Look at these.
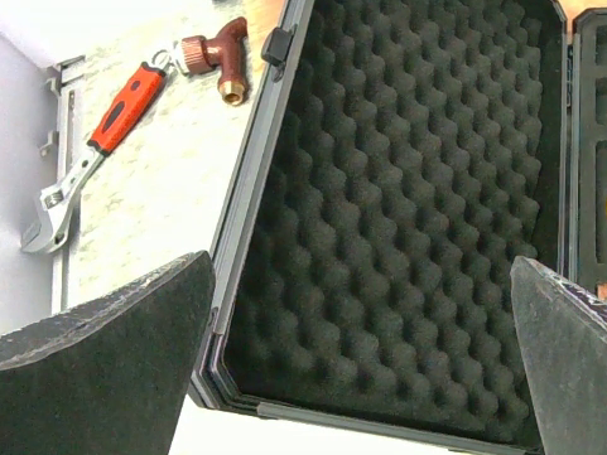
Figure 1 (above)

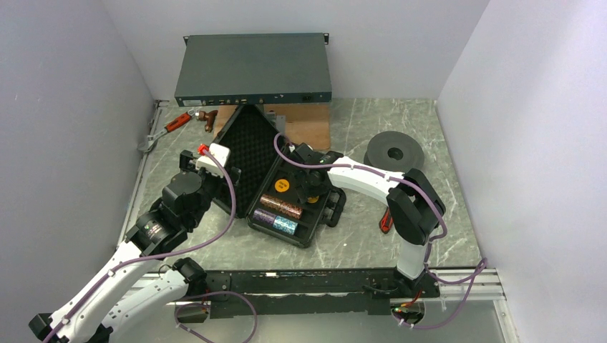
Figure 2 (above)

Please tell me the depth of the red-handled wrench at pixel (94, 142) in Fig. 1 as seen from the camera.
Looks like 59.9 centimeters.
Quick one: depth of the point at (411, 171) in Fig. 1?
Depth: 29.8 centimeters.
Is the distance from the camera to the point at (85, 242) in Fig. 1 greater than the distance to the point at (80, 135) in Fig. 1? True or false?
False
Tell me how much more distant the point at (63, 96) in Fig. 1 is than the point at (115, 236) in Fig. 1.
I'd say 14.0 centimeters.
